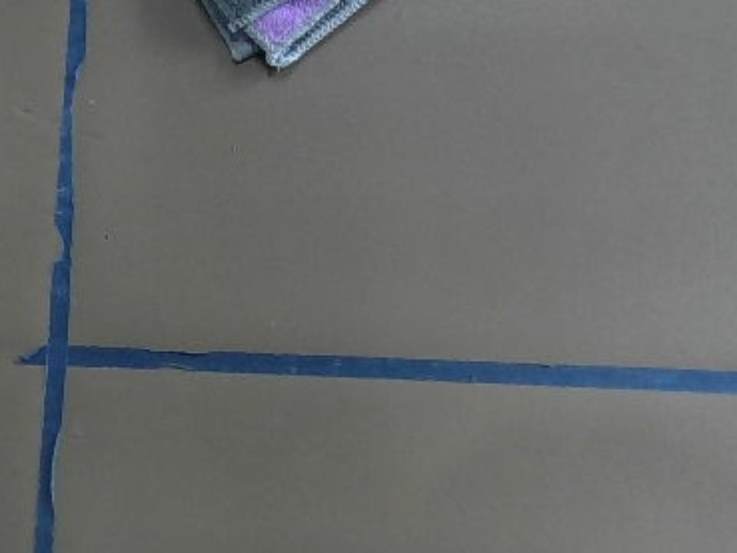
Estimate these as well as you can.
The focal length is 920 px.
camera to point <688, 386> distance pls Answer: roughly 42 cm
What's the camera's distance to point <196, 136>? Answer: roughly 44 cm
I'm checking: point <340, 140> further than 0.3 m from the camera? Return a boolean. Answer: true
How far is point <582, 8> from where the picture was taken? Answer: roughly 43 cm
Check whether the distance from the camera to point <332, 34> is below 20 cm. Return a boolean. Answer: false
